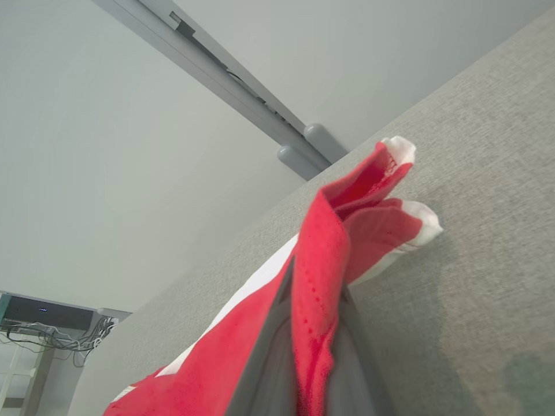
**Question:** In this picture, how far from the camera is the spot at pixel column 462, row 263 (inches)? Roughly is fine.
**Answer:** 5

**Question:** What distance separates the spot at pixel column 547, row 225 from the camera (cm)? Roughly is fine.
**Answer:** 11

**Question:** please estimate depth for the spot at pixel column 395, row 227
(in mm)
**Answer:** 143

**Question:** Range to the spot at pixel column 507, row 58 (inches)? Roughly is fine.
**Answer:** 7

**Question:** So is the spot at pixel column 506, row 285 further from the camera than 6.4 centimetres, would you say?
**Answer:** yep

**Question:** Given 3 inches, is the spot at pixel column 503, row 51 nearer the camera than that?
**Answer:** nope

